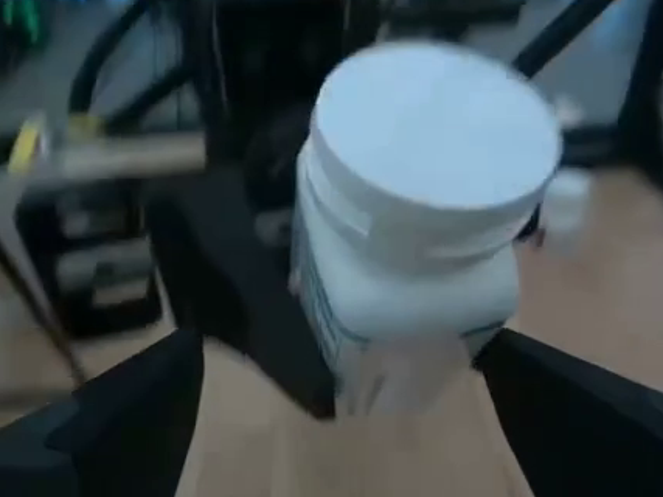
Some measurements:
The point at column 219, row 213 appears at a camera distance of 6 in.
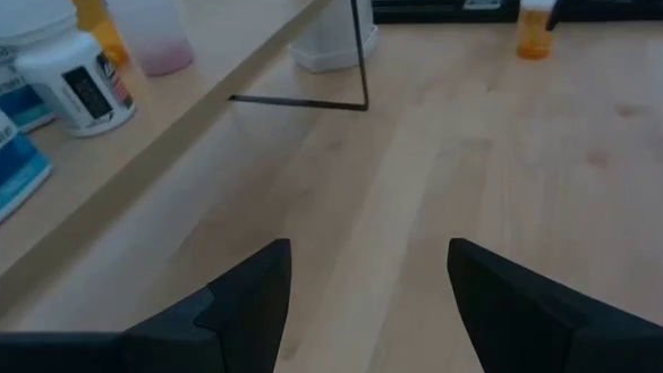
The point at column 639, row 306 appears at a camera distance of 8 in.
